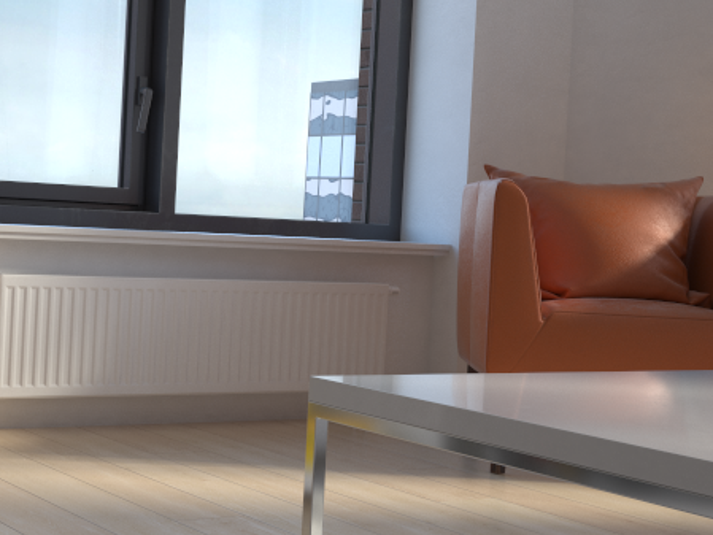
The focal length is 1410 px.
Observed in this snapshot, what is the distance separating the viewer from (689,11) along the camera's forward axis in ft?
16.7

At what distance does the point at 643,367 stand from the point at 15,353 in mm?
1731

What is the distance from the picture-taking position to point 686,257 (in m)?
4.56

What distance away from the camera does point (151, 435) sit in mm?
4118

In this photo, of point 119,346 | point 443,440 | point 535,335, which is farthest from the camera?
point 119,346

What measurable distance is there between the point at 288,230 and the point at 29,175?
3.09 ft

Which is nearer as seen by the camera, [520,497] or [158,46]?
[520,497]

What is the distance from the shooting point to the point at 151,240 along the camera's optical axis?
424 cm

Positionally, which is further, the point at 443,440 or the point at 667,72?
the point at 667,72

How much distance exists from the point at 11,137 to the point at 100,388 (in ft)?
2.86

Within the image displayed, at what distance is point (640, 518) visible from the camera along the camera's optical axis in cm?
341

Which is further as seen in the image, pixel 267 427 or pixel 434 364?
pixel 434 364

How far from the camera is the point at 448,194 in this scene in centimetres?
496

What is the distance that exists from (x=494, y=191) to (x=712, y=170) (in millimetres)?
1519

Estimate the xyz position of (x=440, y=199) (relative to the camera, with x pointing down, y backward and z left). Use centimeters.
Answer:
(-24, -499, -29)

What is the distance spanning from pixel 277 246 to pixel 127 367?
2.16 feet

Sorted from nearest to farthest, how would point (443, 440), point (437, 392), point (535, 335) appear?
point (443, 440) → point (437, 392) → point (535, 335)

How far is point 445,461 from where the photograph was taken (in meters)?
4.04

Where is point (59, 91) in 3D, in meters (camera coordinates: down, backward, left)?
(-0.57, -4.45, 0.95)

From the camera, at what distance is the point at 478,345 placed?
393cm

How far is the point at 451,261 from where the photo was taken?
16.2 ft

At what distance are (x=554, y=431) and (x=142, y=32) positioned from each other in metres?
3.32

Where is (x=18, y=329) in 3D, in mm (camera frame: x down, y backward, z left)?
(179, -3966, 968)
